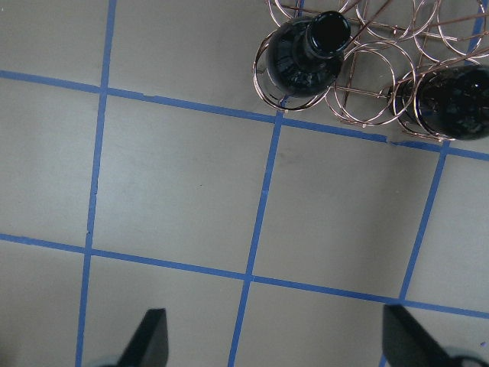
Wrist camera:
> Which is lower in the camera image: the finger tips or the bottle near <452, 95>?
the finger tips
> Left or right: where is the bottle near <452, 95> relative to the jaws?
right
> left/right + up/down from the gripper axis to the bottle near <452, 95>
0.171 m right and 0.122 m up
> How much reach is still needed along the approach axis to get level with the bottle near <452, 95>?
roughly 0.164 m
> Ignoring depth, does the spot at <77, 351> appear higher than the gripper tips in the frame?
no
